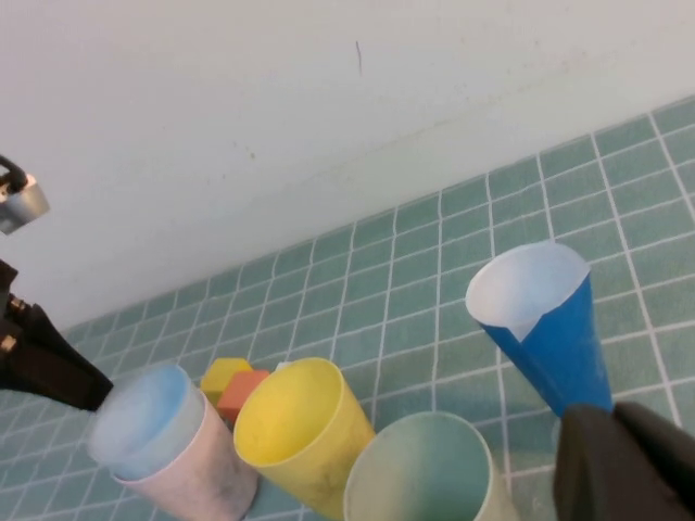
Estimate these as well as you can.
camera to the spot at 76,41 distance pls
577 millimetres
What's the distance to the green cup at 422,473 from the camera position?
367 millimetres
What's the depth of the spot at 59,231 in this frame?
728 millimetres
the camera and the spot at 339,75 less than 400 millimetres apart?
no
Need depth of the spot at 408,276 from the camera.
564 millimetres
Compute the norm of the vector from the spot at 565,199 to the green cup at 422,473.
277 millimetres
